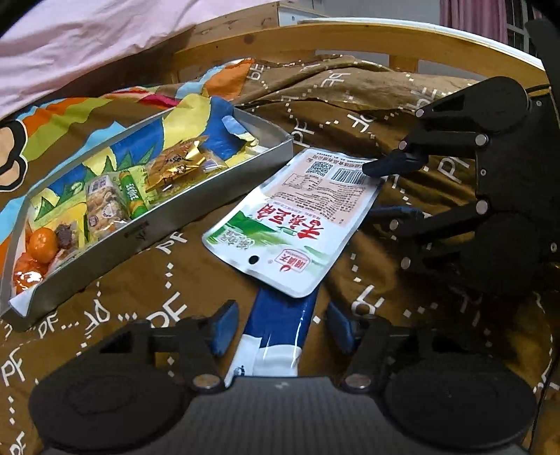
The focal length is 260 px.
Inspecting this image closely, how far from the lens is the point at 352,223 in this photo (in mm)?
182

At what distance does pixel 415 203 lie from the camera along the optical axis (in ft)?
0.666

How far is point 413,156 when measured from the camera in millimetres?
156

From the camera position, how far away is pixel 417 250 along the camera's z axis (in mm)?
135

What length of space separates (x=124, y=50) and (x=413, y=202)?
2.343ft

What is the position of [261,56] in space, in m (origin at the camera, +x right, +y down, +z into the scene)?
(-0.045, -0.378, 0.425)

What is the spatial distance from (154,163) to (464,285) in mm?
287

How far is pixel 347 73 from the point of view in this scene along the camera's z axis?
26.3 cm

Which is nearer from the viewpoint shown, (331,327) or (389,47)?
(331,327)

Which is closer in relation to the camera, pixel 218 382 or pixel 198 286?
pixel 218 382

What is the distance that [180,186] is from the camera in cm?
22.4

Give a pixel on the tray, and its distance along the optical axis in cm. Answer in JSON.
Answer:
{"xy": [168, 224], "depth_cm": 20.6}

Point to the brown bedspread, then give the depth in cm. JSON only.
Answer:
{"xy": [350, 116], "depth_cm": 24.7}

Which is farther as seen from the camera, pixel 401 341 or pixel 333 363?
pixel 333 363

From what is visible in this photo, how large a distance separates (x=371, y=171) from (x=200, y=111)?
0.993 ft

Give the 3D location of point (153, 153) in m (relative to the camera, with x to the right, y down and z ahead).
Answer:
(-0.187, -0.129, 0.324)

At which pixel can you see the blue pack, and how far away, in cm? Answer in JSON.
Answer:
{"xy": [280, 326], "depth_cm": 14.6}

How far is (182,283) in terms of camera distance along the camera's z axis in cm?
17.2

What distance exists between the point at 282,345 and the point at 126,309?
11.3cm

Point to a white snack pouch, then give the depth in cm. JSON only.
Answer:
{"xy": [298, 224], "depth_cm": 18.7}

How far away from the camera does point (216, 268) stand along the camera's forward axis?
18.0cm
